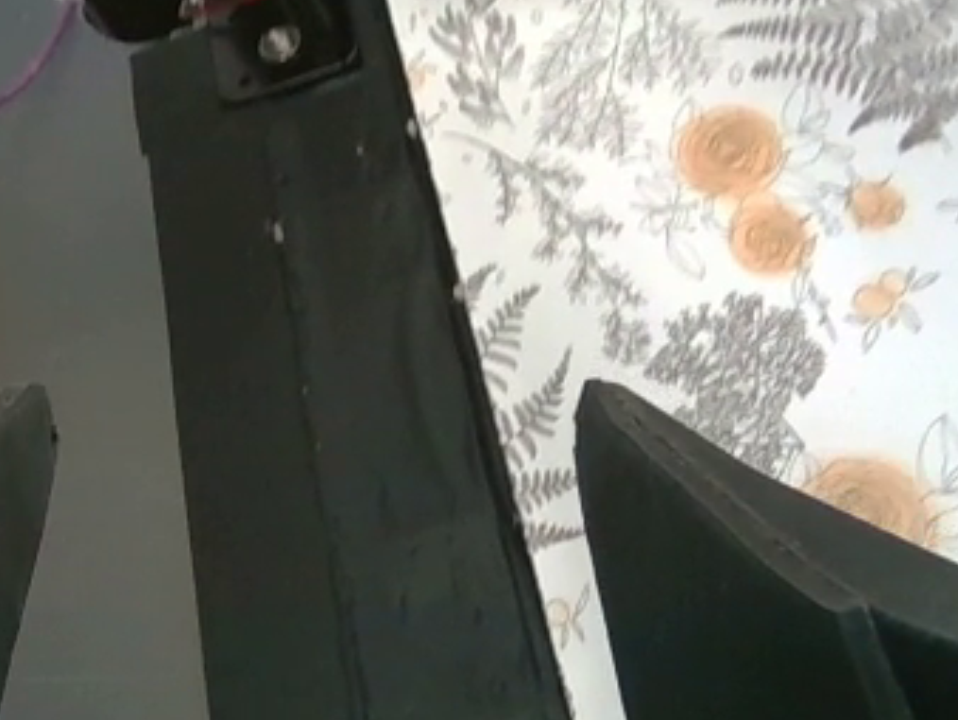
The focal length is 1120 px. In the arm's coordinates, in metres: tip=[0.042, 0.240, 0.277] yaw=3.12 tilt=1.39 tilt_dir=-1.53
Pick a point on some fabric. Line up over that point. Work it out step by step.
Fabric: pixel (905, 270)
Where the gripper would land: (561, 692)
Gap right in the image ~ 0.134 m
Gap up in the image ~ 0.135 m
Image right, in the arm's axes = (cos(yaw), sin(yaw)) = (cos(3.12), sin(3.12)) = (-1.000, 0.022)
Image up, in the arm's axes = (-sin(yaw), cos(yaw)) = (-0.022, -1.000)
Move = gap right * image right + gap up * image up = 0.134 * (-1.000, 0.022) + 0.135 * (-0.022, -1.000) = (-0.137, -0.132) m
New position = tip + move = (0.042, 0.240) + (-0.137, -0.132) = (-0.095, 0.108) m
Distance to move = sqrt((-0.137)**2 + (-0.132)**2) = 0.190 m
Lined up already (within 0.02 m)? 0.190 >= 0.02, so no
